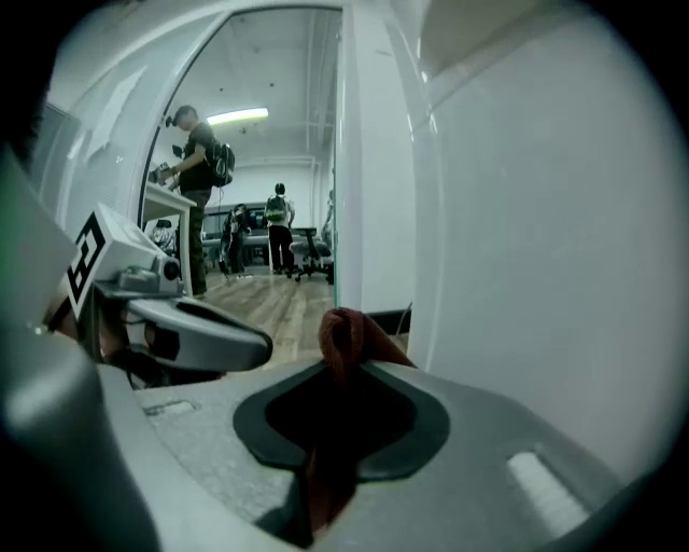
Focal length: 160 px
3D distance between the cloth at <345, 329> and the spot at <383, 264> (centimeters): 53
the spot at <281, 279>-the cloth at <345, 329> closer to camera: cloth at <345, 329>
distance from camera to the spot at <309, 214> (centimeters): 416
